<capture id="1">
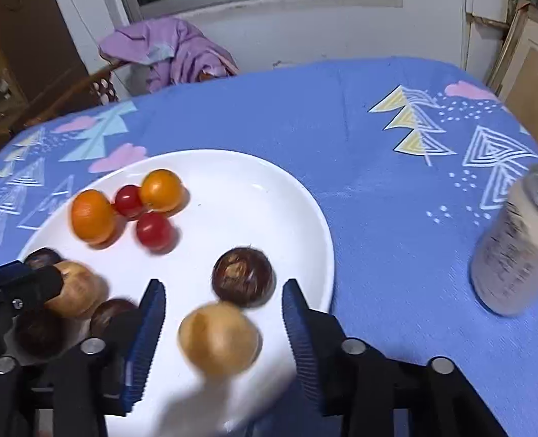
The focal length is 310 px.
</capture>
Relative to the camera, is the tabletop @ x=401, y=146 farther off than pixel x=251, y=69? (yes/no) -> No.
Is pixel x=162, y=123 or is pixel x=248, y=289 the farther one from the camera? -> Pixel x=162, y=123.
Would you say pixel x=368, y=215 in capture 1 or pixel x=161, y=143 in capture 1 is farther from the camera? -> Pixel x=161, y=143 in capture 1.
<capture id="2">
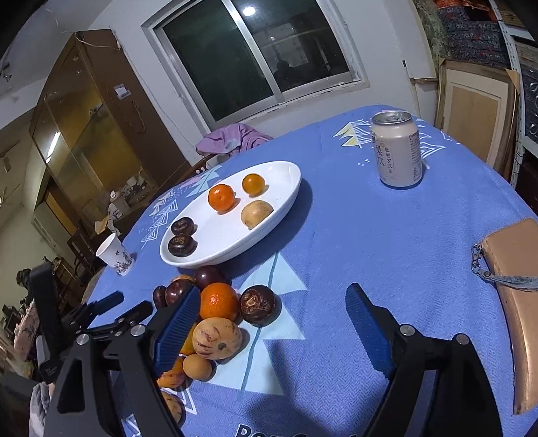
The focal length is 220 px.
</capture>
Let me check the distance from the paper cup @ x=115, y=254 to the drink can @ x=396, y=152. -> About 54.3 centimeters.
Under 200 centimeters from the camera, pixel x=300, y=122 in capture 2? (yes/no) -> Yes.
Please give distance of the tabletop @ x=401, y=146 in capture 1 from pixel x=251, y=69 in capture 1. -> About 106.5 centimeters.
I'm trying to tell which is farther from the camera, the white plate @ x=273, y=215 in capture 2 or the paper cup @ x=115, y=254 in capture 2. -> The paper cup.
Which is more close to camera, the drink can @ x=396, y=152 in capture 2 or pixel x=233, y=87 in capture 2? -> The drink can @ x=396, y=152 in capture 2.
